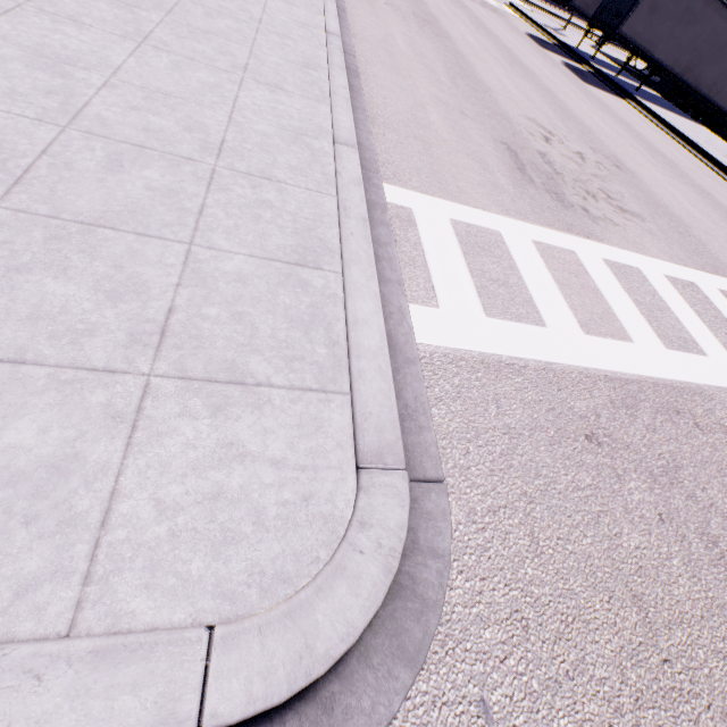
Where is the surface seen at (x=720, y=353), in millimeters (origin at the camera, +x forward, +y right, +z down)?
(5227, 5137, -139)

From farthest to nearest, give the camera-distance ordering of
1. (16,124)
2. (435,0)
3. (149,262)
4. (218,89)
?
1. (435,0)
2. (218,89)
3. (16,124)
4. (149,262)

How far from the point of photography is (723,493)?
3520 mm

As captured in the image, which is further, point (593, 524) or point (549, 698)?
point (593, 524)

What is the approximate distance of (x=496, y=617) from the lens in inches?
88.0

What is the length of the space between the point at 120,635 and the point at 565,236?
22.8 feet

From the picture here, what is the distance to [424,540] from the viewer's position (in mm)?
2299

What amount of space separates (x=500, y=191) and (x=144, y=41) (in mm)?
5543

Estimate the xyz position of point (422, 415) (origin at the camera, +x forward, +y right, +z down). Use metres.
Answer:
(2.86, 0.46, 0.41)

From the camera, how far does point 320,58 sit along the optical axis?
6531 mm

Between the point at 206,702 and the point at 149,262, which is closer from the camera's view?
the point at 206,702

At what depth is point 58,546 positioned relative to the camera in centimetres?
159

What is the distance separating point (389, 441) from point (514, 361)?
1971mm

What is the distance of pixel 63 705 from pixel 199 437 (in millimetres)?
1113

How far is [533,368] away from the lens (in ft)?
12.2

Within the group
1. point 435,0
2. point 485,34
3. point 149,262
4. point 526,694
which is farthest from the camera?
point 435,0

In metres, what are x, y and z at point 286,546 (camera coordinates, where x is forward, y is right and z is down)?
(1.87, -0.39, 0.94)

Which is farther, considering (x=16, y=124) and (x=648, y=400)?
(x=648, y=400)

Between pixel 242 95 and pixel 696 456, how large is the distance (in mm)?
6719

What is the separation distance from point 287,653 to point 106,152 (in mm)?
4038

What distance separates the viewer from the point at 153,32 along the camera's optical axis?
16.4 feet

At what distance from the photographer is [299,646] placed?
1630 mm

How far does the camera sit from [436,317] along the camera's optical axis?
3.73 metres
